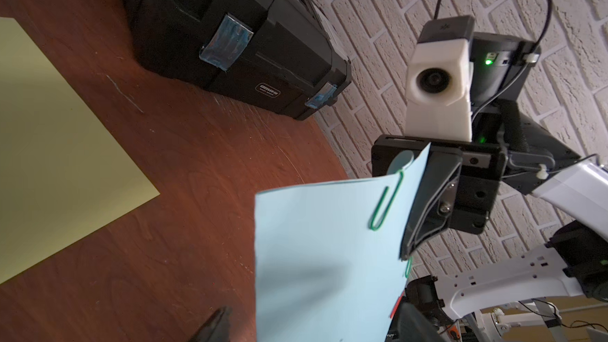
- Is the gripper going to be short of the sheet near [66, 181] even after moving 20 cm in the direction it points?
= No
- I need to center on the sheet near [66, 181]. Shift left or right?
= left
